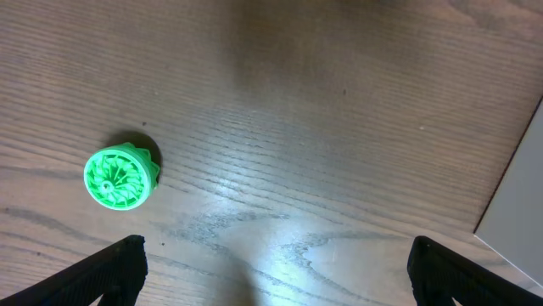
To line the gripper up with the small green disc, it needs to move 11.7 cm to the left.
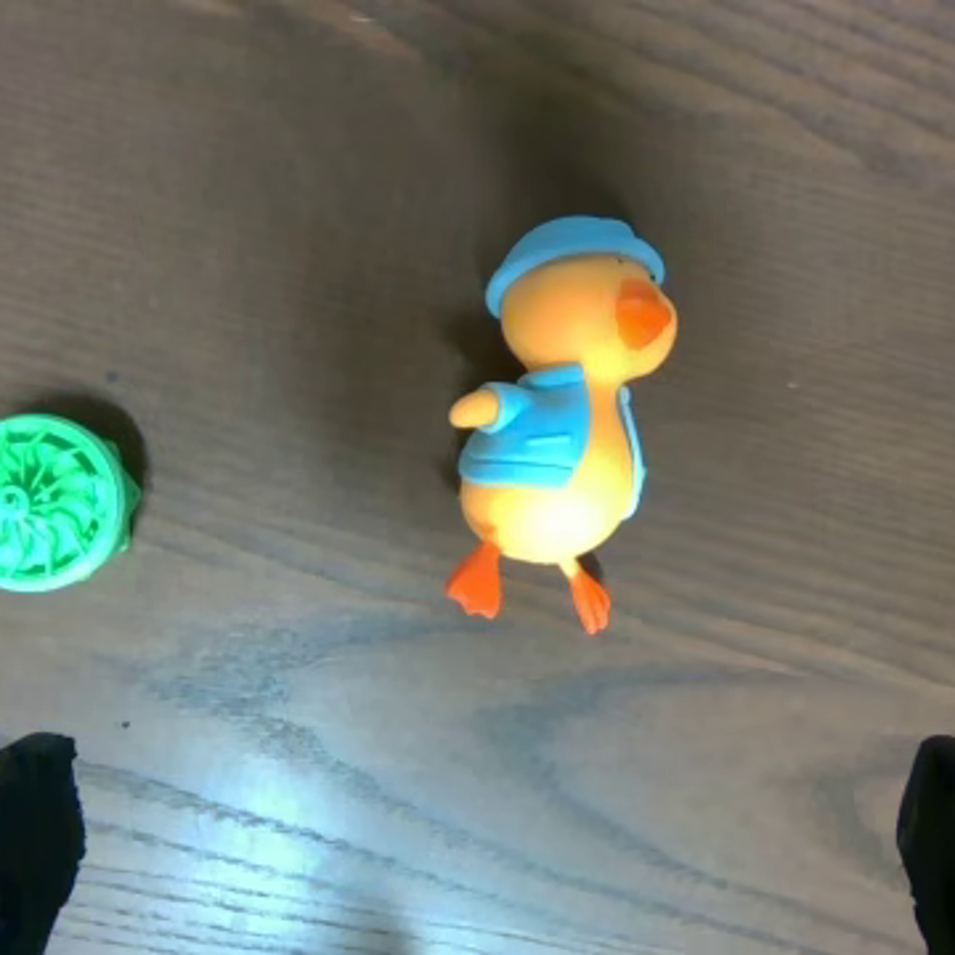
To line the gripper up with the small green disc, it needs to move 12.8 cm to the left.
